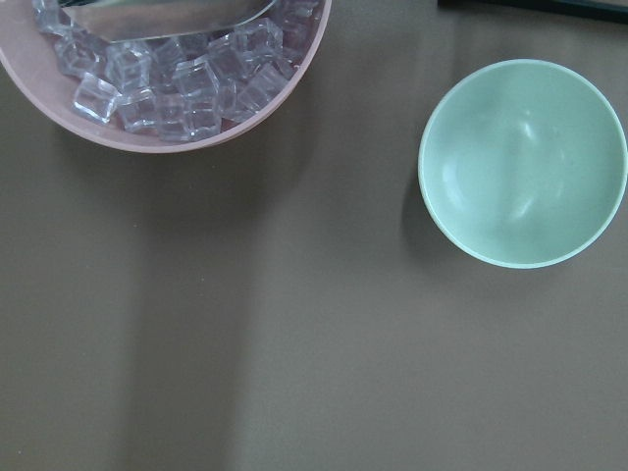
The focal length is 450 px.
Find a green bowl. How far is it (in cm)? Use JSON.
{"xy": [523, 162], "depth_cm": 34.3}
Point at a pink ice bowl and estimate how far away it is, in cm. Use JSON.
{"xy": [167, 78], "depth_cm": 29.5}
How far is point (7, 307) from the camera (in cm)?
35.7
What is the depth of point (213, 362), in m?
0.357
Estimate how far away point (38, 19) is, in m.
0.288
